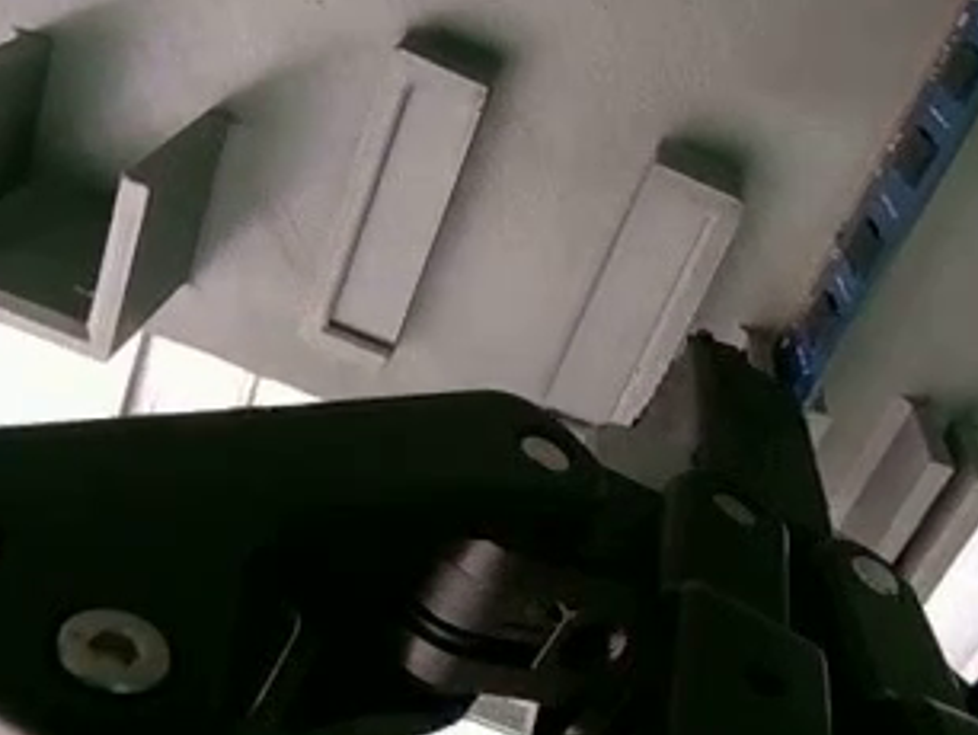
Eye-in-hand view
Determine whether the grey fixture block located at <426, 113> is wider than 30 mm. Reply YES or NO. NO
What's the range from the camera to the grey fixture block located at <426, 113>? 210 mm from the camera.
